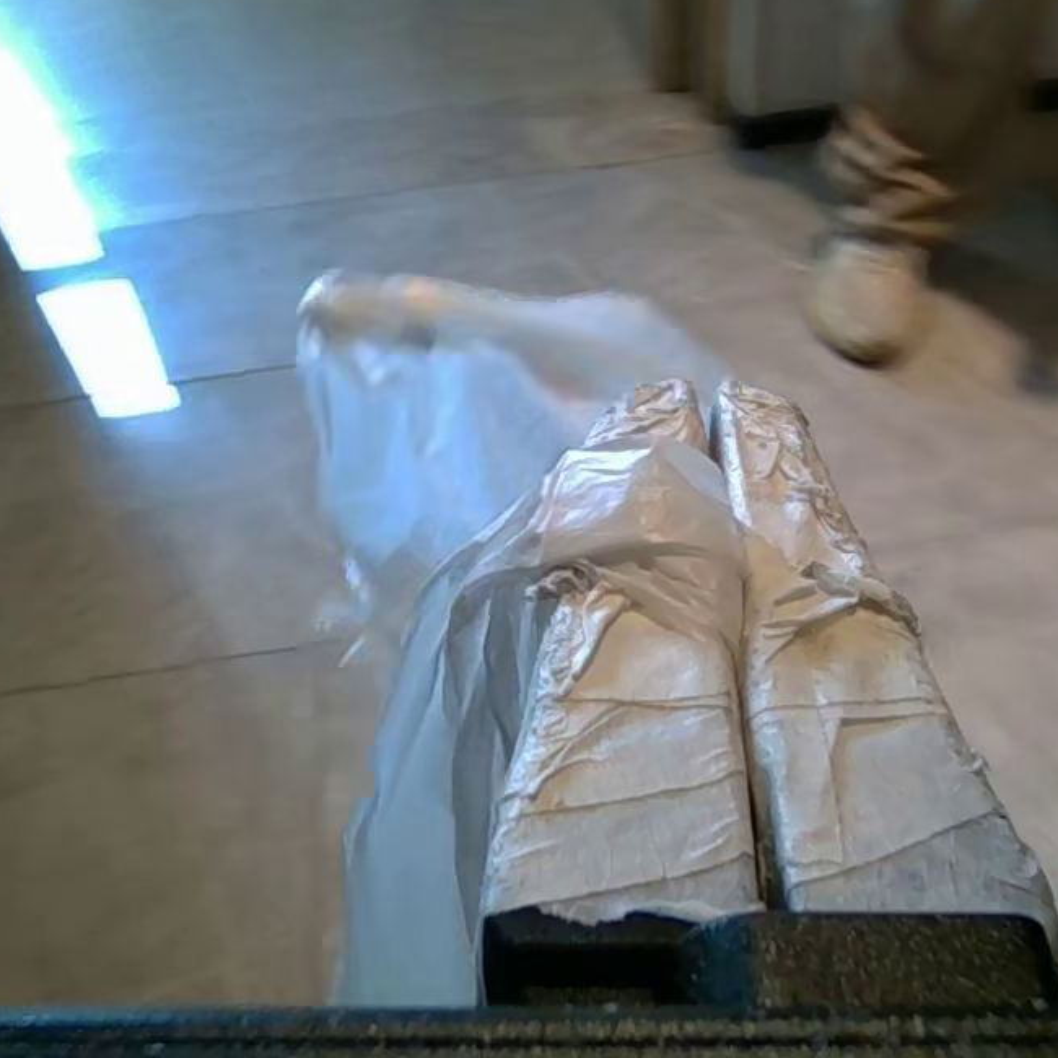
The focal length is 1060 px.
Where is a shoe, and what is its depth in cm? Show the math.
Location: (873, 274)
Edges: (810, 294), (920, 308)
Apparent size = √((920 − 810)² + (308 − 294)²) = 111 px
Physical size ≈ 12.5 cm
Distance from the camera = focal length × physical size / apparent size = 1060 × 12.5 / 111 = 119.4 cm
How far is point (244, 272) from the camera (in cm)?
137.8
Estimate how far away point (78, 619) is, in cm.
97.8
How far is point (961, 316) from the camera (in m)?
1.243
